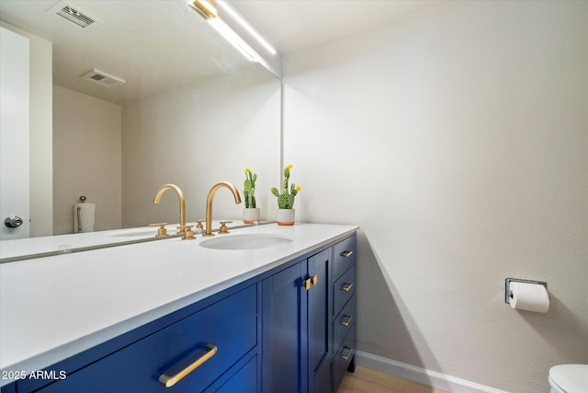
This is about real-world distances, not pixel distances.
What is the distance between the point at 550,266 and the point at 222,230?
163cm

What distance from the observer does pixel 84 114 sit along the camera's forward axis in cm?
84

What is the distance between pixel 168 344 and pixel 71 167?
701 millimetres

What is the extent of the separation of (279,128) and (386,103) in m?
0.77

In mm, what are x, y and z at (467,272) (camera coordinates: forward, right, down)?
(1361, 942, 415)

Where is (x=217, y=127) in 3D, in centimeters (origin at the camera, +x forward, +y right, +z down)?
(146, -45, -40)

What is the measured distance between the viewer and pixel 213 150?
1419mm

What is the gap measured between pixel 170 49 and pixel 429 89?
1402 mm

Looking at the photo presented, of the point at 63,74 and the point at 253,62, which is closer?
the point at 63,74

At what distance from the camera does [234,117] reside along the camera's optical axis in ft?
5.26

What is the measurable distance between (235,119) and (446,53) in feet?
4.25

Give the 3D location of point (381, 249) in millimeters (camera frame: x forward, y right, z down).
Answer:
(1579, 553, 336)

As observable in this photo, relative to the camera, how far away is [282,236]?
1.31 meters

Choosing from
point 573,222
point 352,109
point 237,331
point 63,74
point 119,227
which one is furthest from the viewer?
point 352,109

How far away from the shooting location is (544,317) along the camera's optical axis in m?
1.21

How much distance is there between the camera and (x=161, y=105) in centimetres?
112

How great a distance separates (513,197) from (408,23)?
45.6 inches

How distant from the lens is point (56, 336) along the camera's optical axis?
0.34m

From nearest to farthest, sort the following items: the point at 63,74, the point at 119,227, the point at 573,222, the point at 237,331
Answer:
the point at 237,331 → the point at 63,74 → the point at 119,227 → the point at 573,222

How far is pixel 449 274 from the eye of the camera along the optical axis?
1399 millimetres

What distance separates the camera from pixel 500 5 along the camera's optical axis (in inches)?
51.3

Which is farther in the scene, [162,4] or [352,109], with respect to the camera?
[352,109]

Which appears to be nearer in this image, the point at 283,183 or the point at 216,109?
the point at 216,109
